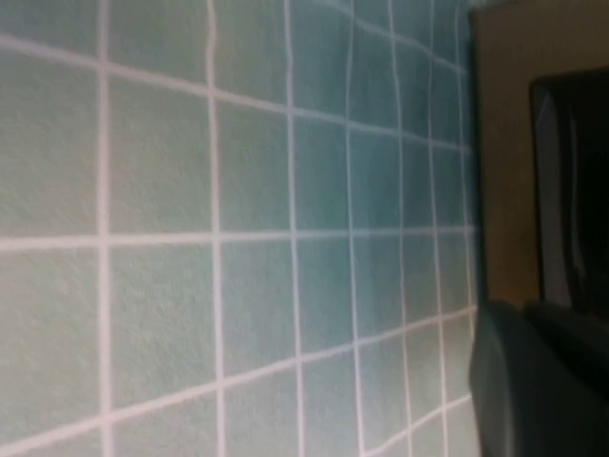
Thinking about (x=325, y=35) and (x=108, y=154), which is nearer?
(x=108, y=154)

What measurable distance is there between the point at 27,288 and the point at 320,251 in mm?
128

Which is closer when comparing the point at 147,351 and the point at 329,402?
the point at 147,351

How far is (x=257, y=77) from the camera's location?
0.739 feet

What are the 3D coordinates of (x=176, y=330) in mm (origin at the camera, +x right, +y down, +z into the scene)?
(-38, 30, 183)

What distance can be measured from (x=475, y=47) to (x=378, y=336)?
0.199 m

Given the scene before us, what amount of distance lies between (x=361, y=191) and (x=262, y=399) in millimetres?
115

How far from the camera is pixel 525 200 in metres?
0.348

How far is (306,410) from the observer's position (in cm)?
23.0

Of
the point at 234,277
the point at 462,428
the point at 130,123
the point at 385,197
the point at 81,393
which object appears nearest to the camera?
the point at 81,393

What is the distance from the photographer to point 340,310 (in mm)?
256

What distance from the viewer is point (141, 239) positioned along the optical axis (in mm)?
175

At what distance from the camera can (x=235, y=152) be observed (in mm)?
211

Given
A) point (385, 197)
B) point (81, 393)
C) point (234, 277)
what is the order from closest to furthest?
point (81, 393) → point (234, 277) → point (385, 197)

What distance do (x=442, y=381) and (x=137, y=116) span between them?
23.5cm

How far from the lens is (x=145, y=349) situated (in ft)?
0.566

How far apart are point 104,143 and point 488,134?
260 millimetres

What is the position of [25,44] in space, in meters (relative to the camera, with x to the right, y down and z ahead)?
(-0.072, -0.050, 0.153)

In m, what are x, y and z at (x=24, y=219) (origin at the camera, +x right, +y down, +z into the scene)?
(-0.070, -0.004, 0.148)

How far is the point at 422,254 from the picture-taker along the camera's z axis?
1.069ft

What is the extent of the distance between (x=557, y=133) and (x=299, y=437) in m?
0.233

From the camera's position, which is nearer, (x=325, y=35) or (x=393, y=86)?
(x=325, y=35)

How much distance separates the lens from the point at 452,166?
36.4cm
